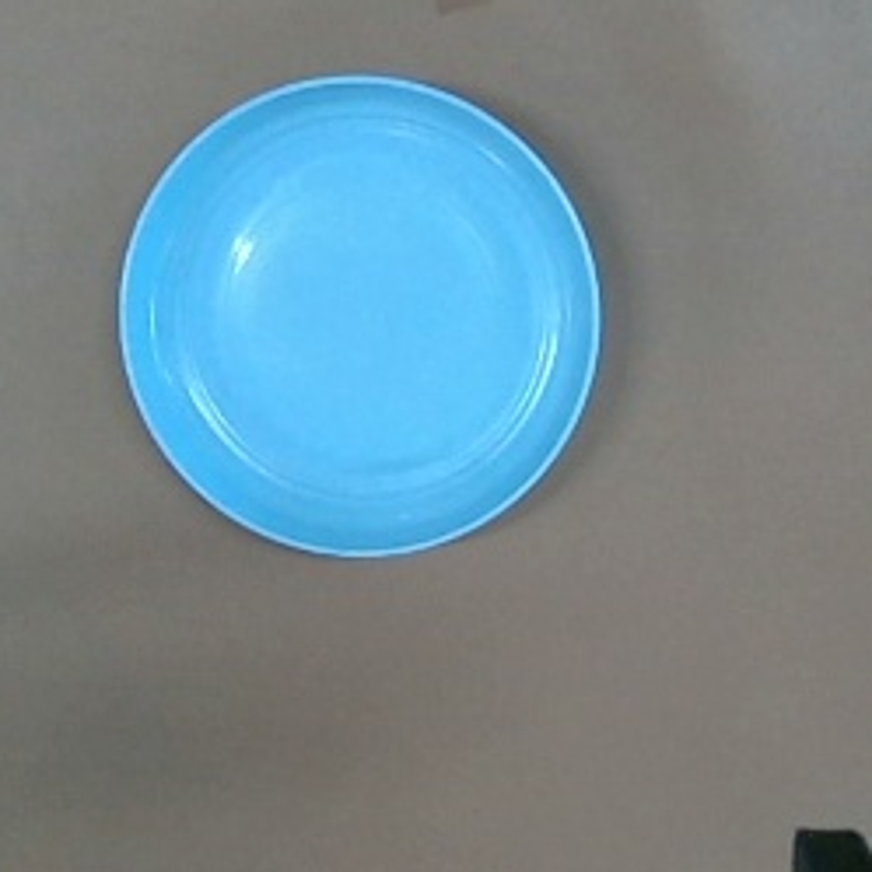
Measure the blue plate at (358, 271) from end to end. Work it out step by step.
True span ~ 19.7 cm
Opposite edges: (358, 78), (358, 555)
Span in the image = 555 - 78 = 477 px
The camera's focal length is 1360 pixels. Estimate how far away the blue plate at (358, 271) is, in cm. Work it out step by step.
Depth = focal length * true span / span in the image = 1360 * 19.7 / 477 = 56.2 cm
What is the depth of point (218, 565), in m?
0.592
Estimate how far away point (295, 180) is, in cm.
56.7
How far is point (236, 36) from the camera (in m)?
0.570
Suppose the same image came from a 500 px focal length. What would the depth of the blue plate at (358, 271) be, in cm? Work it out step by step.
Depth = focal length * true span / span in the image = 500 * 19.7 / 477 = 20.6 cm
